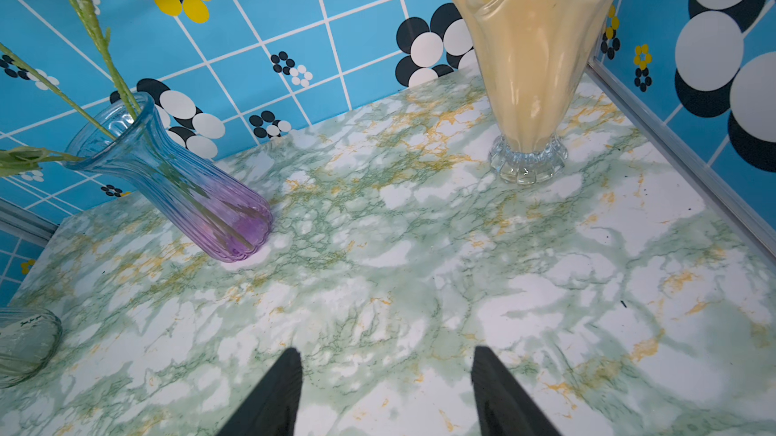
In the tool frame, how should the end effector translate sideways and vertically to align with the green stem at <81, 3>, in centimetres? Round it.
left: 22 centimeters, up: 11 centimeters
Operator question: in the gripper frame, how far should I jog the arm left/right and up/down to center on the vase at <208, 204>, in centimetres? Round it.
left: 22 centimeters, down: 9 centimeters
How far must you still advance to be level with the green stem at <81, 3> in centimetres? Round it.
19 centimeters
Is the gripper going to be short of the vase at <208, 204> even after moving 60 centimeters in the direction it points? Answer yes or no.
no
